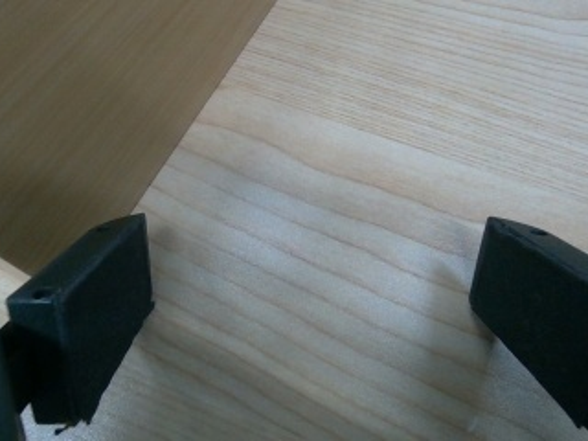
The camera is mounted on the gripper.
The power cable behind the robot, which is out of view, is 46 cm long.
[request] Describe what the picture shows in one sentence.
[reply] Two black gripper fingers are held apart over a pale wood-grain surface, with a flat brown area in the upper left corner.
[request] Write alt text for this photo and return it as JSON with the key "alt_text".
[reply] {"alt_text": "Open black gripper fingers above a light wood-grain surface with a brown area at the upper left"}
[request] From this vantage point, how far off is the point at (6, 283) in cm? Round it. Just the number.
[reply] 10
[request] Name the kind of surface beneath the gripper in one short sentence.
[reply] It is a light-coloured surface with a wood grain.
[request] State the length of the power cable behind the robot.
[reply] 46 cm
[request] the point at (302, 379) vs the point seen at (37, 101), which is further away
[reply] point at (302, 379)
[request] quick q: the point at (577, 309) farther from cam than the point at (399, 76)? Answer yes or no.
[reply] no
